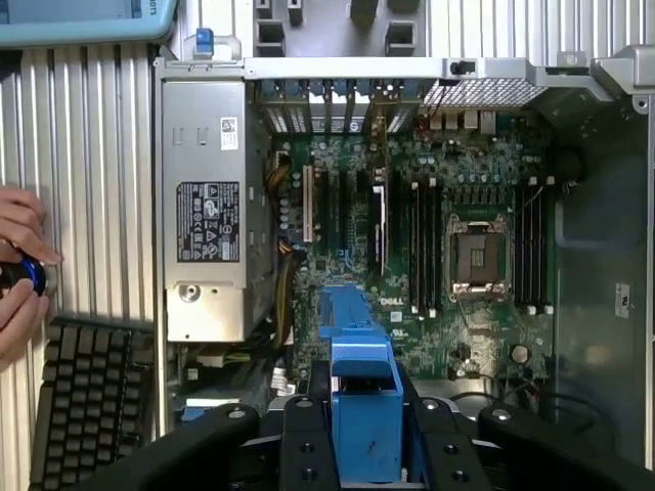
Of the pair the spot at pixel [422, 251] and the spot at pixel [533, 87], the one farther out is the spot at pixel [422, 251].
Of the pair the spot at pixel [71, 178] and the spot at pixel [355, 367], the one farther out is the spot at pixel [71, 178].
Of the pair the spot at pixel [634, 47] and the spot at pixel [73, 440], the one farther out is the spot at pixel [73, 440].
